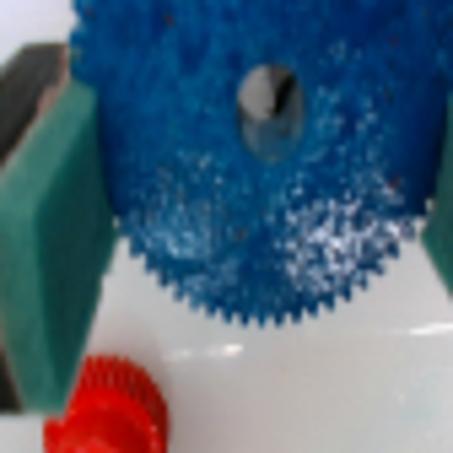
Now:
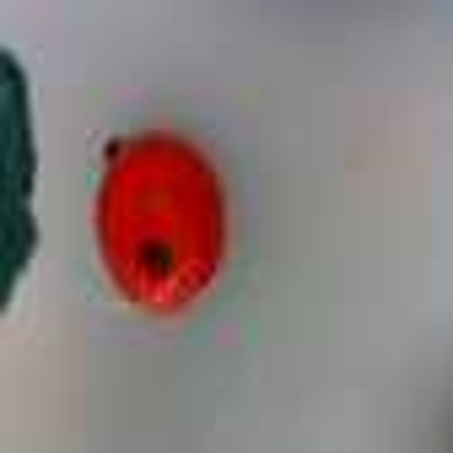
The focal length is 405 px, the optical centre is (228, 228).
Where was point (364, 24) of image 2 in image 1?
out of view
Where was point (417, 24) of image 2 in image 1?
out of view
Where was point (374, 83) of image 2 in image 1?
out of view
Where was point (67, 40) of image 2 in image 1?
out of view
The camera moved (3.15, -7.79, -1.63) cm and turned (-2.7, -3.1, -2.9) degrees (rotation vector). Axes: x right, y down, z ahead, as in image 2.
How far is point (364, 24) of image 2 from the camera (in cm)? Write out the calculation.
Match in image 1: out of view, so can't triangulate
Depth by eye ≈ 24.4 cm
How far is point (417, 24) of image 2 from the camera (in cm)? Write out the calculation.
Match in image 1: out of view, so can't triangulate
Depth by eye ≈ 24.0 cm
